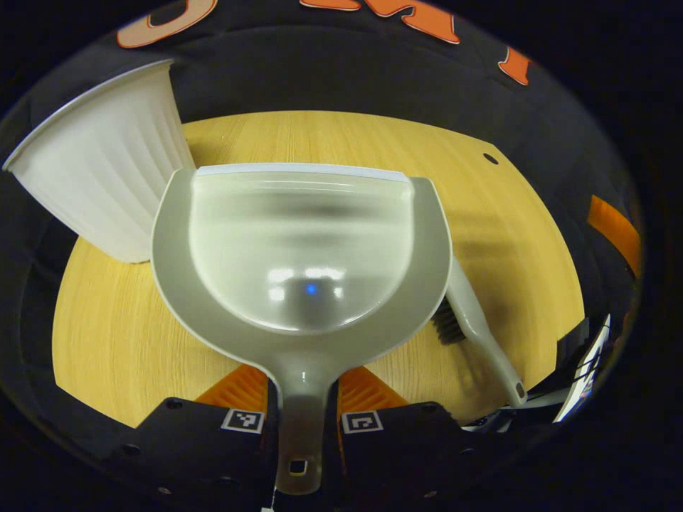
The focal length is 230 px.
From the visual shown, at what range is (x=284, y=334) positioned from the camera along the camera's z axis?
0.456ft

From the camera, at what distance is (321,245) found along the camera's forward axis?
0.522 ft

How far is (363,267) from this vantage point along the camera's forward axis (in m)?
0.16

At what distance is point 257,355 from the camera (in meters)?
0.11

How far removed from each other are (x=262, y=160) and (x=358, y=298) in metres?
0.27

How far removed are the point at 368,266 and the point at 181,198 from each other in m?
0.15

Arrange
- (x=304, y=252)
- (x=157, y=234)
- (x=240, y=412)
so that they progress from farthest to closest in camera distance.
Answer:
(x=304, y=252), (x=157, y=234), (x=240, y=412)

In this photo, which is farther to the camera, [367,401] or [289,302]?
[289,302]

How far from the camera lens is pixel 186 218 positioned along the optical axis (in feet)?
0.44

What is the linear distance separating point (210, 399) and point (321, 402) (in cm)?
5.3

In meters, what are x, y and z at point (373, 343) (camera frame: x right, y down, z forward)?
(0.021, 0.059, 0.128)

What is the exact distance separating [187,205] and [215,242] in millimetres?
40

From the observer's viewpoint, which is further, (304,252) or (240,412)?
(304,252)

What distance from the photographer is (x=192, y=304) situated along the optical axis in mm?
114

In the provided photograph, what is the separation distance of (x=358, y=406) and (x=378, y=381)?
23mm

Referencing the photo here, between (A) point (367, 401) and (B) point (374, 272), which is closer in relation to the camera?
(A) point (367, 401)

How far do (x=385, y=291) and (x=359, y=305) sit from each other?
0.02 meters

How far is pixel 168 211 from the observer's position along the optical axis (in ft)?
0.38

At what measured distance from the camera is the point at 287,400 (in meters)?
0.09

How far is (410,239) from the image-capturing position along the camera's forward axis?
0.17 meters

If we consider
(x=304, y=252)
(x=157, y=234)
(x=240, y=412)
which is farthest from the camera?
(x=304, y=252)

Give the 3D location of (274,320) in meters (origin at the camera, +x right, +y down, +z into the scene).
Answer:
(-0.044, 0.050, 0.142)

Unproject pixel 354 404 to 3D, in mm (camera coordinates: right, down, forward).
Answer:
(10, 75, 82)
